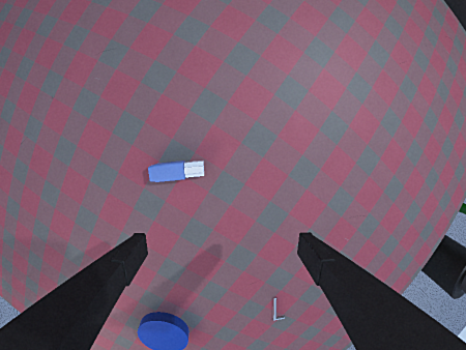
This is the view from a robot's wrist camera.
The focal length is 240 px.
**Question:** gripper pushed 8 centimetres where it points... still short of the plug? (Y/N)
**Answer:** N

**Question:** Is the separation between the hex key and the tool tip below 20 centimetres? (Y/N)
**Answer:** Y

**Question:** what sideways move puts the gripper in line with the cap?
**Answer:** 6.4 centimetres left

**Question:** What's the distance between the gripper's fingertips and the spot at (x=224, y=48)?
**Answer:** 15.2 centimetres

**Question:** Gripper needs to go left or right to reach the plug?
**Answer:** Left

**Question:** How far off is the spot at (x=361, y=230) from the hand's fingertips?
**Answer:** 16.9 centimetres

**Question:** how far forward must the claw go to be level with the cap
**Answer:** 6.7 centimetres

